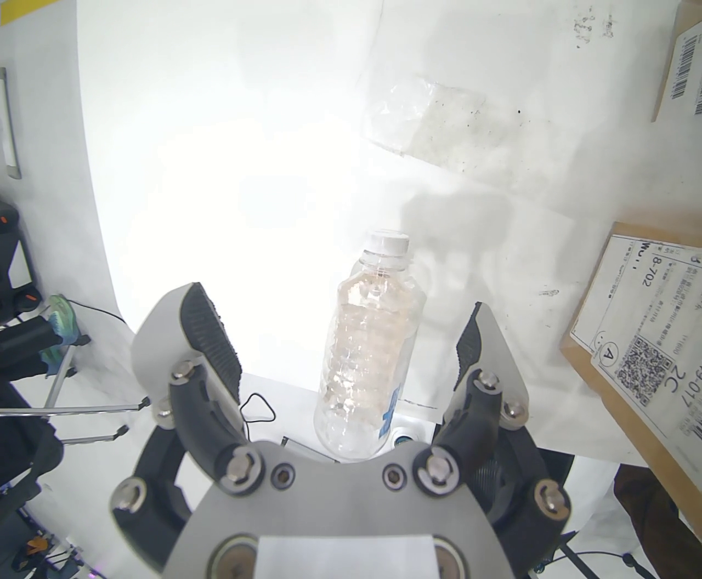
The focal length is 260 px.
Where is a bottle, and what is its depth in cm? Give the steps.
Position in the image: (373, 351)
Endpoints: (327, 335), (411, 356)
Size in the image = √((411 − 327)² + (356 − 335)²) = 87 px
Physical size ≈ 6.4 cm
Depth = focal length × physical size / size in the image = 260 × 6.4 / 87 = 19.1 cm
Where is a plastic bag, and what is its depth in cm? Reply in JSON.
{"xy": [425, 123], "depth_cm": 17.1}
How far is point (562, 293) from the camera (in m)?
0.187
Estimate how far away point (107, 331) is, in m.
1.267
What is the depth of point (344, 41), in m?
0.165
